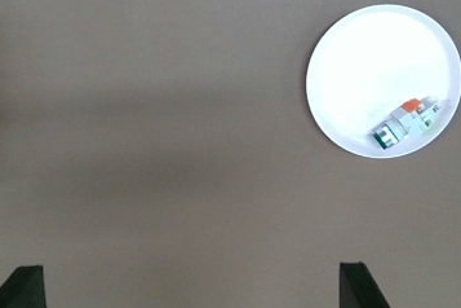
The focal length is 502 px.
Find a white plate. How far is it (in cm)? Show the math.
Location: (364, 57)
Opposite edges: (328, 137), (439, 25)
Size in the image = sqrt((439 - 328)^2 + (137 - 25)^2) = 158 px
Real size: about 18.6 cm
Distance from the camera = focal length * real size / size in the image = 502 * 18.6 / 158 = 59.1 cm
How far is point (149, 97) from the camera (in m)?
0.63
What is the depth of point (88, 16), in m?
0.61
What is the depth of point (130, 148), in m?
0.64
